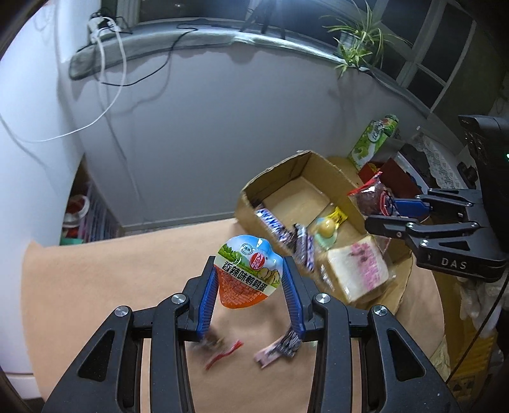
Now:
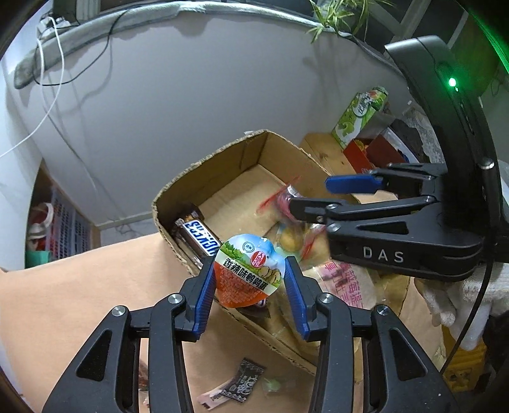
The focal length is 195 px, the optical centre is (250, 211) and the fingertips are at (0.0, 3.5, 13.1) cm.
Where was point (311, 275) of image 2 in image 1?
[344, 251]
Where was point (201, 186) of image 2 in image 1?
[265, 186]
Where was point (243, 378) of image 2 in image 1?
[294, 333]
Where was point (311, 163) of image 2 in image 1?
[341, 177]
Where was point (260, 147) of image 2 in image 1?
[304, 163]
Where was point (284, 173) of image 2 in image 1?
[320, 183]
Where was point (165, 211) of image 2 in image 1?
[249, 197]
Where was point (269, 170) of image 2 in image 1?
[309, 180]
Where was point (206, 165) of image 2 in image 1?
[273, 171]
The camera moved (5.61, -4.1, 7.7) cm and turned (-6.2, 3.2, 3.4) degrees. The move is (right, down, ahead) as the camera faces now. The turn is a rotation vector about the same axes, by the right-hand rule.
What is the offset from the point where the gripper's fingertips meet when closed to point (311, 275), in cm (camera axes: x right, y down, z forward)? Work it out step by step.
Match in image 1: (344, 251)
Lens distortion: large, but it mostly cancels out here
With the camera's turn undone = (344, 251) rotated by (6.2, -3.2, -3.4) degrees = (331, 224)
Shift in y = 224 - 275 = -51 px
Pixels from centre = 224 - 211 = 13 px
Depth = (focal length * move down - pixels from centre * move ahead) / shift = (195 * (-4.1) - 13 * 7.7) / (-51) = (-799.5 - 100.1) / (-51) = -899.6 / (-51) = 17.6 cm
Right of the camera: about 5.9 cm
Down from the camera: about 6.2 cm
From the fingertips = (right, down, depth) - fingertips = (5.9, 6.2, 17.6) - (0.0, 3.5, 13.1) = (5.9, 2.7, 4.5) cm
Would closing now pinch that exact spot? no
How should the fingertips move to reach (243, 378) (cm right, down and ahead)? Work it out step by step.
Match in image 1: (294, 333)
Lens distortion: too large to triangulate
Estimated depth: about 13.8 cm
Right of the camera: about -0.7 cm
Down from the camera: about 16.4 cm
From the fingertips = (right, down, depth) - fingertips = (-0.7, 16.4, 13.8) - (0.0, 3.5, 13.1) = (-0.7, 12.9, 0.7) cm
Would closing now pinch that exact spot? no
